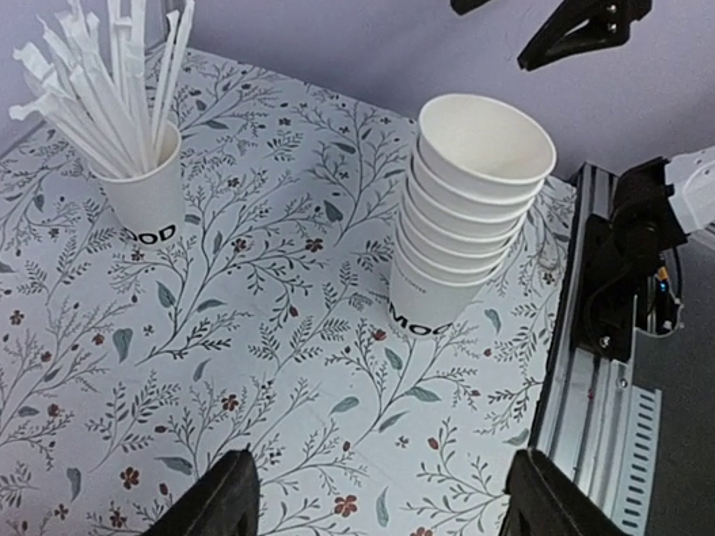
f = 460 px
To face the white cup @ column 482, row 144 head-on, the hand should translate 7 cm right and 2 cm up.
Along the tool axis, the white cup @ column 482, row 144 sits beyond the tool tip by 24 cm.
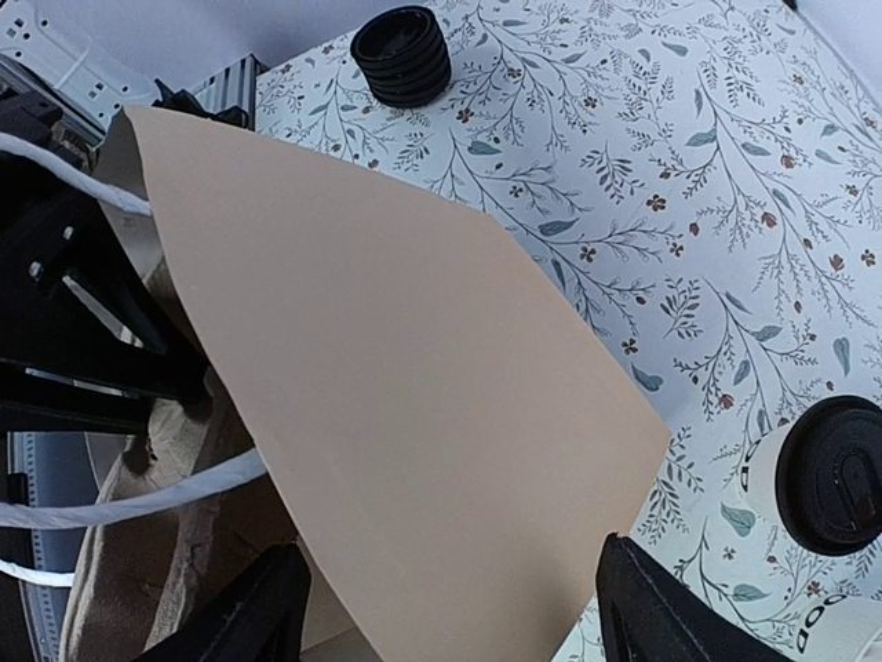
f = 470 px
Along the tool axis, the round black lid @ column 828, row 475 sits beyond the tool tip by 6 cm.
